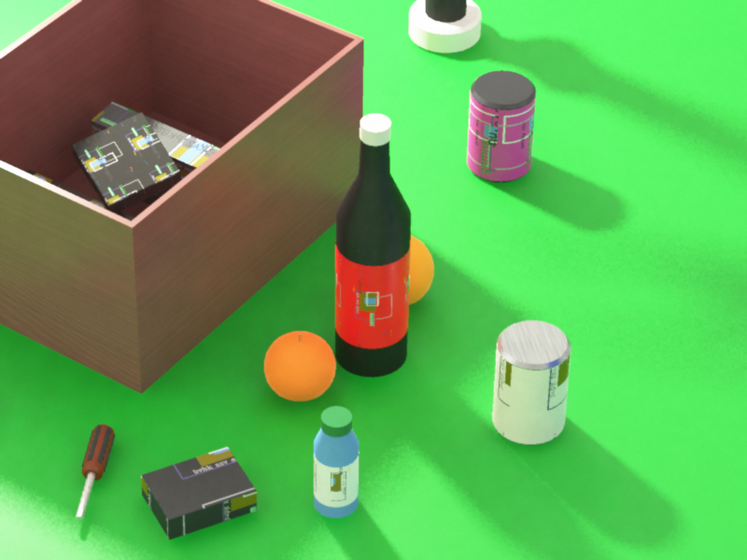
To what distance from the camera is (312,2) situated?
3.262m

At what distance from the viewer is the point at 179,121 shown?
305.8cm

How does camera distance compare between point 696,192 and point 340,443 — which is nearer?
point 340,443

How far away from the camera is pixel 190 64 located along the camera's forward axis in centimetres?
299.4

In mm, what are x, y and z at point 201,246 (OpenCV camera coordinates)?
(-177, -34, 2690)

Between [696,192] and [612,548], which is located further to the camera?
[696,192]

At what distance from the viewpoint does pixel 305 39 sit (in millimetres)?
2860

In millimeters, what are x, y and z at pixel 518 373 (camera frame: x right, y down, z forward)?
(144, 93, 2590)

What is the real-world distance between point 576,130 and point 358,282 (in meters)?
0.519

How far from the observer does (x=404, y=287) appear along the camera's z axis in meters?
2.675

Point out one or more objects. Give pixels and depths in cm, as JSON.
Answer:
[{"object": "can", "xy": [500, 126], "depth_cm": 293.0}, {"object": "box", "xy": [126, 163], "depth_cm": 281.7}]

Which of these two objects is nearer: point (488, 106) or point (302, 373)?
point (302, 373)

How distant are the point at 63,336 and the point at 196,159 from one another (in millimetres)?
263

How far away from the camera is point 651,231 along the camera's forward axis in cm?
292.2

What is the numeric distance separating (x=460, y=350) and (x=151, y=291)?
13.55 inches

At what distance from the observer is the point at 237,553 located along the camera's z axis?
252.9 cm

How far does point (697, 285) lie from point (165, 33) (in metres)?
0.671

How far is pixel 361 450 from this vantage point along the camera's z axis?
264.3 centimetres
